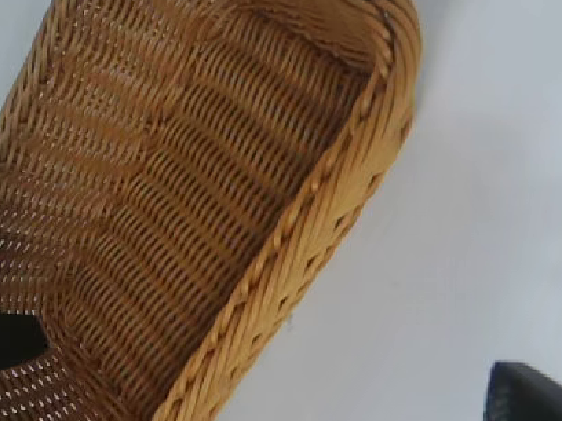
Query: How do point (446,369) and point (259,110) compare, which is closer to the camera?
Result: point (446,369)
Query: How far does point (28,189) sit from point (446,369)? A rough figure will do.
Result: 23 centimetres
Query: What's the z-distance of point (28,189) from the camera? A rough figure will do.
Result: 36 centimetres
